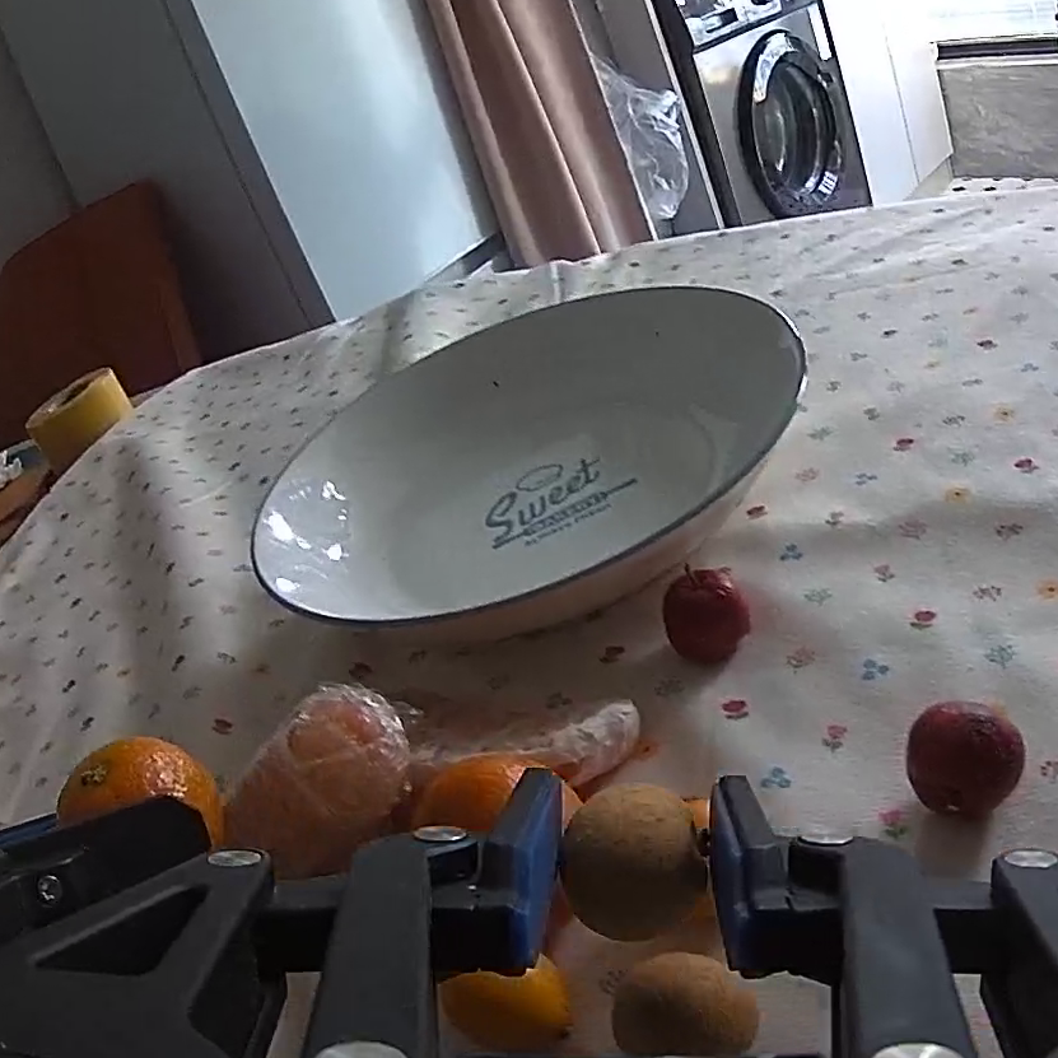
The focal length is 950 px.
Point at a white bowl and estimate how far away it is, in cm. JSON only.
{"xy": [553, 458], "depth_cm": 36.4}
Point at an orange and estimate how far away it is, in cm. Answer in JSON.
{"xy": [497, 1010], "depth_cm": 17.5}
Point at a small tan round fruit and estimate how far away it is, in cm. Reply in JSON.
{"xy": [674, 1005], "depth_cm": 16.3}
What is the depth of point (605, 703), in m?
0.243
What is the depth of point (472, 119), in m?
1.186
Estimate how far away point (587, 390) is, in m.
0.387
